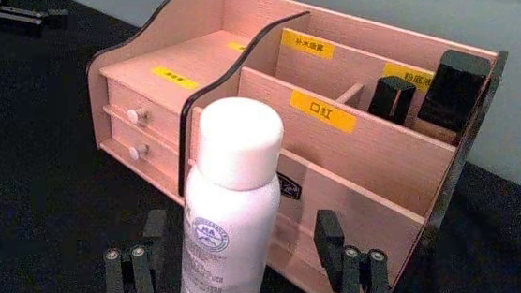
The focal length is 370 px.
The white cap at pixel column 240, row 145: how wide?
~3.2 centimeters.
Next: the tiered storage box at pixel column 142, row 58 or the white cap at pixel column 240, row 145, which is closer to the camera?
The white cap.
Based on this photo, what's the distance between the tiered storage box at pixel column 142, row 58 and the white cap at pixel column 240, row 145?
~23.1 centimeters.
